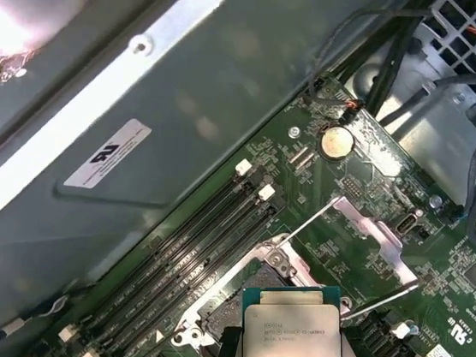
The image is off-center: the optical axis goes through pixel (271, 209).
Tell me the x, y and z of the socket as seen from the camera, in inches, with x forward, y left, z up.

(8.4, 0.2, -1.7)

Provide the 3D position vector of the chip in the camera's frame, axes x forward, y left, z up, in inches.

(5.9, -0.3, -2.5)

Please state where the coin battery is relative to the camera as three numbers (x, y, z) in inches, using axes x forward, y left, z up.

(8.4, -1.6, 1.6)

